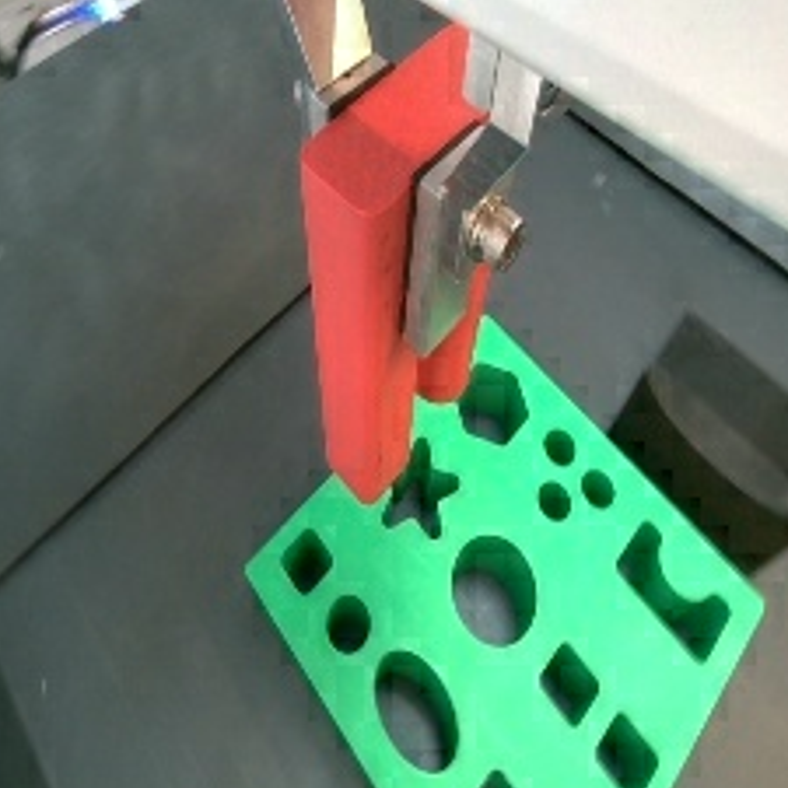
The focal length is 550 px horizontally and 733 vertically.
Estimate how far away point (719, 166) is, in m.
0.066
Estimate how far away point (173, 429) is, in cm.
44.7
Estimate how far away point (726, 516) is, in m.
0.381
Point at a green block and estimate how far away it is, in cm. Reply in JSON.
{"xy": [583, 712], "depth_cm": 32.1}
